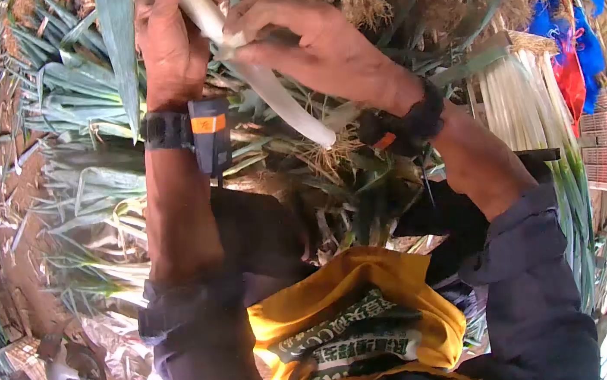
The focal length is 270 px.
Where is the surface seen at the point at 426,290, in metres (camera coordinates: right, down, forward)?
(0.195, 0.161, 0.367)

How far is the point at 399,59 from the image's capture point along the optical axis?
2.393ft

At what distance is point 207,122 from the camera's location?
21.9 centimetres

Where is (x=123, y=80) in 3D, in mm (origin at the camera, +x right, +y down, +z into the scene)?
(-213, -126, 244)

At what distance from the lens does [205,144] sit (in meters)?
0.229

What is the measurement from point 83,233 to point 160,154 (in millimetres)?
837

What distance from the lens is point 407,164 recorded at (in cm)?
63.5

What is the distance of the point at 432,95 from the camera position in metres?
0.673

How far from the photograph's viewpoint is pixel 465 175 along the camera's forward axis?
253mm

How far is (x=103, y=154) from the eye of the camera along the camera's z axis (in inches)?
25.13

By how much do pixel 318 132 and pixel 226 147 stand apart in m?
0.168

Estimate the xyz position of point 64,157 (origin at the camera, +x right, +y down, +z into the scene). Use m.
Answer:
(-0.819, -0.087, 0.638)

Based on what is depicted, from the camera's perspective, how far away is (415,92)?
0.689 feet

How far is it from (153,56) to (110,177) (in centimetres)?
59.0

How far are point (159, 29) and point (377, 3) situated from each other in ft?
1.903

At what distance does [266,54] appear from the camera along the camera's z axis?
0.199 metres
